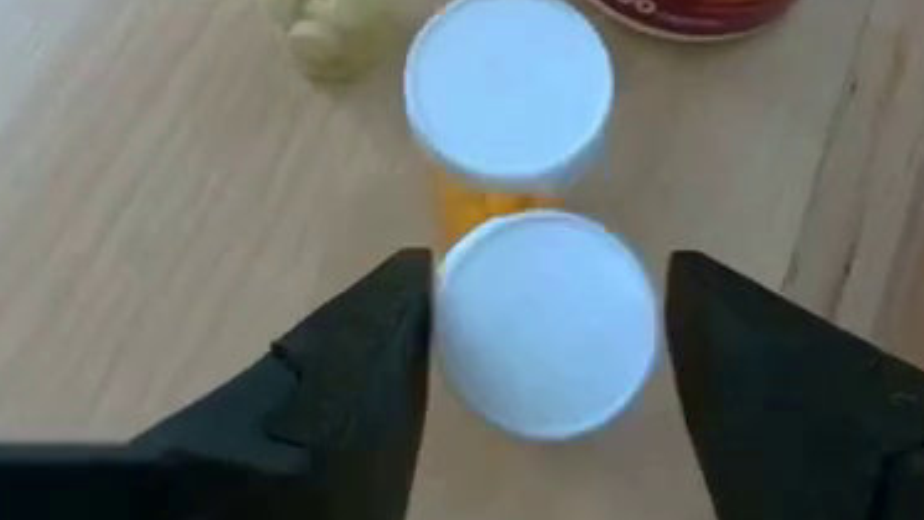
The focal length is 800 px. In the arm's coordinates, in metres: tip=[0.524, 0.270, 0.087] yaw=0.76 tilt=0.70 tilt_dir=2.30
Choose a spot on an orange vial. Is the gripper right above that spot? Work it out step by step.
Orange vial: at (511, 65)
Going straight down, the gripper lands at: (564, 289)
Error right in the picture ≈ -0.008 m
Error up in the picture ≈ 0.024 m
Picture right, in the arm's axes = (cos(yaw), sin(yaw)) = (cos(0.76), sin(0.76)) = (0.725, 0.689)
Picture up, in the arm's axes = (-sin(yaw), cos(yaw)) = (-0.689, 0.725)
Move = error right × picture right + error up × picture up = -0.008 × (0.725, 0.689) + 0.024 × (-0.689, 0.725) = (-0.022, 0.012) m
Goal = tip + move = (0.524, 0.270) + (-0.022, 0.012) = (0.502, 0.282) m
Distance to move = √((-0.022)² + 0.012²) = 0.025 m
Lined up (within 0.02 m)? 0.025 ≥ 0.02, so no
